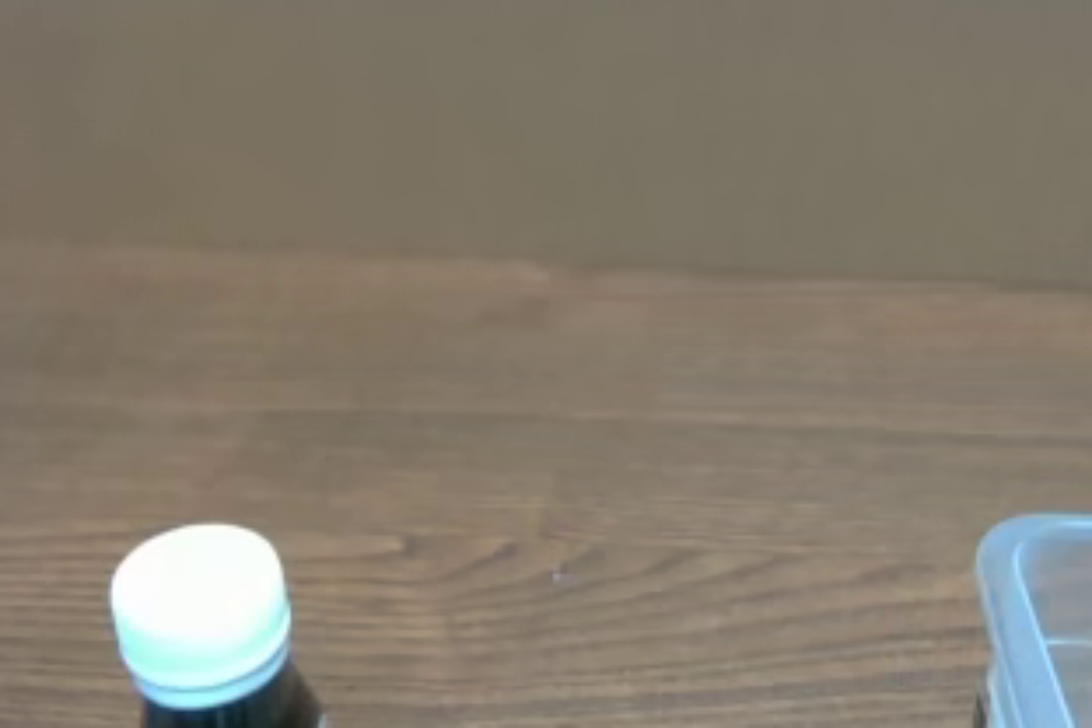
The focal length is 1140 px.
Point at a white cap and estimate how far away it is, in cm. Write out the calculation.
Position in the image: (197, 593)
Endpoints: (185, 526), (217, 702)
Size in pixels = sqrt((217 - 185)^2 + (702 - 526)^2) = 179 px
True size ≈ 3.4 cm
Distance from the camera = focal length * true size / size in pixels = 1140 * 3.4 / 179 = 21.7 cm
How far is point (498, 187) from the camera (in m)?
0.604
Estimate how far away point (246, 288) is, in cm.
57.6
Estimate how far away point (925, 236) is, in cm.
61.4
